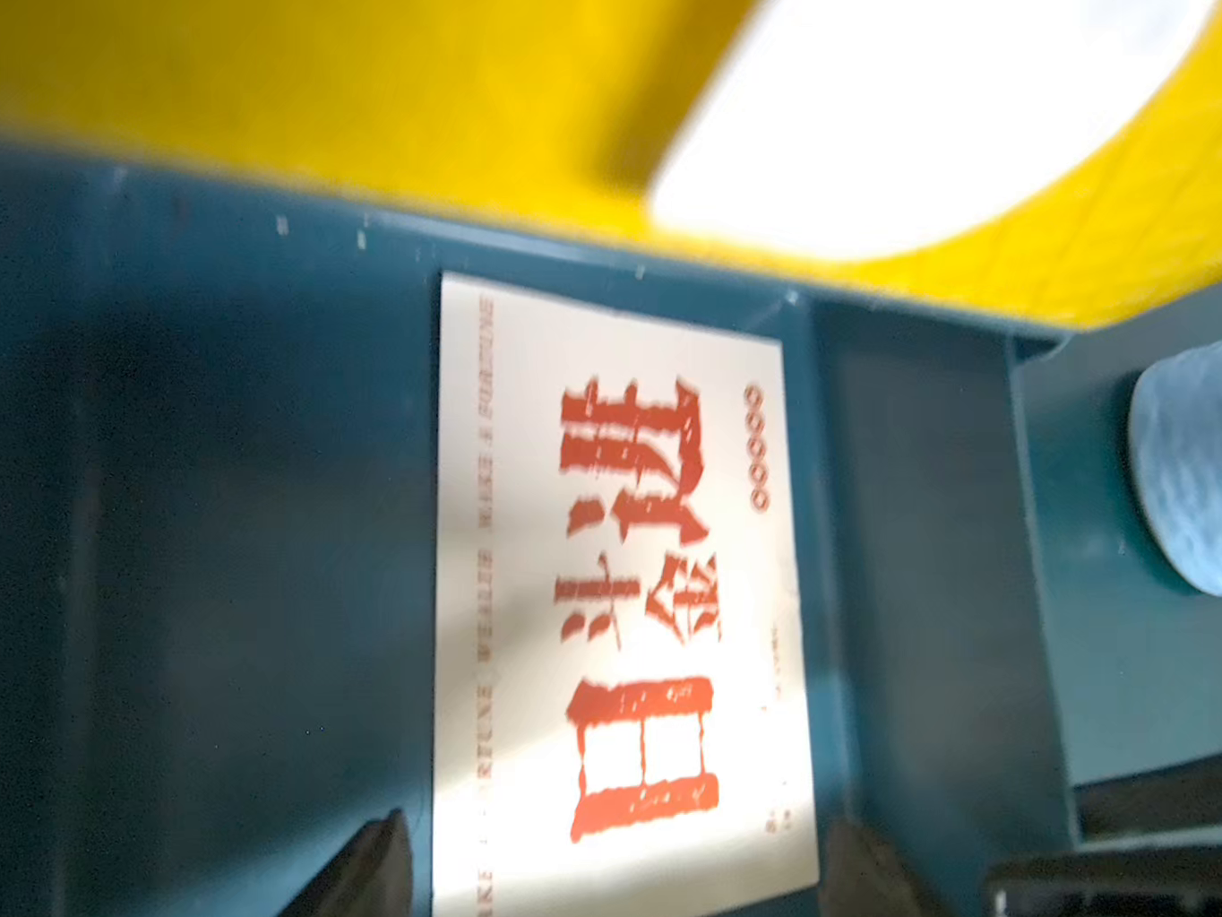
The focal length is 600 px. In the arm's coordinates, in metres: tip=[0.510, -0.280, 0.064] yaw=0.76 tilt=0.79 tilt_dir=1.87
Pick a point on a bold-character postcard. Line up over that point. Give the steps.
Bold-character postcard: at (625, 603)
Spot straight below the gripper: (539, 803)
Offset right in the image ≈ 0.020 m
Offset up in the image ≈ 0.043 m
Image right, in the arm's axes = (cos(yaw), sin(yaw)) = (cos(0.76), sin(0.76)) = (0.725, 0.689)
Image up, in the arm's axes = (-sin(yaw), cos(yaw)) = (-0.689, 0.725)
Move = offset right · image right + offset up · image up = 0.020 · (0.725, 0.689) + 0.043 · (-0.689, 0.725) = (-0.015, 0.045) m
Target = tip + move = (0.510, -0.280) + (-0.015, 0.045) = (0.495, -0.235) m
Length of the move = √((-0.015)² + 0.045²) = 0.047 m
Lined up before moving (within 0.02 m)? 0.047 ≥ 0.02, so no
